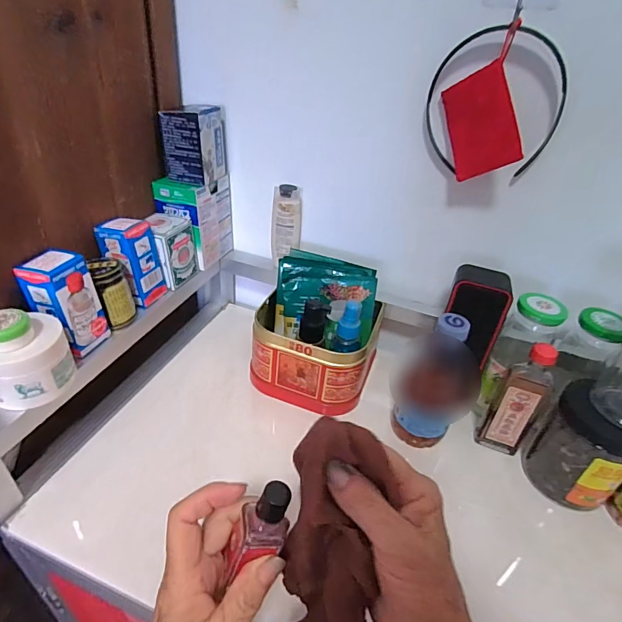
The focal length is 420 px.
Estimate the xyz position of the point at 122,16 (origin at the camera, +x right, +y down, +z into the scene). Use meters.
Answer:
(-0.186, -0.291, 0.411)

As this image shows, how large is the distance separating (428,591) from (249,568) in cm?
10.0

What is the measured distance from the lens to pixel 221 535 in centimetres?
26.2

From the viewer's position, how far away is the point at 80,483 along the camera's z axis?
1.407ft

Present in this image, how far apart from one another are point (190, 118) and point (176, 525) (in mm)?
421

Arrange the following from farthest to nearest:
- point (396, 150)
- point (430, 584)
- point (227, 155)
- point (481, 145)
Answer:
point (227, 155) → point (396, 150) → point (481, 145) → point (430, 584)

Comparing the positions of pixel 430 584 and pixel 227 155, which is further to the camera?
pixel 227 155

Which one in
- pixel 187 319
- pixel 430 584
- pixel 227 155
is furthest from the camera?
pixel 187 319

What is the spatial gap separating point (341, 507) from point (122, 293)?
337 mm

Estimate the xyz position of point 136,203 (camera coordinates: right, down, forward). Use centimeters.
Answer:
(-21.3, -13.1, 50.7)

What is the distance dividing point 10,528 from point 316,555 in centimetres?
29.8

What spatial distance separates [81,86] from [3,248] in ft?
0.550

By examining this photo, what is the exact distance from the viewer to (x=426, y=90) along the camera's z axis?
1.416 feet

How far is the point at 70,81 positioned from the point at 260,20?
0.705ft

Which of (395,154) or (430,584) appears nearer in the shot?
(430,584)

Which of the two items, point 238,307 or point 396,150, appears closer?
point 396,150

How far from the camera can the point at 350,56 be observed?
0.453 m

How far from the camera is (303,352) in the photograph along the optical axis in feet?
1.533

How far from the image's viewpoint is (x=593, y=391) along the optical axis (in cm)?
41.6

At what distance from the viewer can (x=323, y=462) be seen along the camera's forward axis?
245 mm

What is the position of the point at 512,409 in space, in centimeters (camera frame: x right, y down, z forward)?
(21.8, 10.7, 44.9)

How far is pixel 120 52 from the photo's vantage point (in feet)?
1.389

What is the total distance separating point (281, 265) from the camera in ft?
1.760
